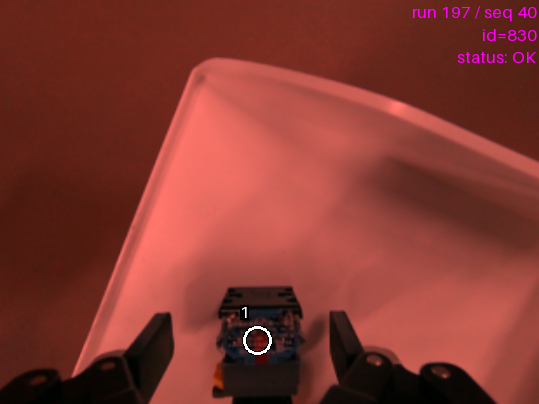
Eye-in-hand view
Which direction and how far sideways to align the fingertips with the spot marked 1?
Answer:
right 0.5 cm
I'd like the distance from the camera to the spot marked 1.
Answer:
12.2 cm
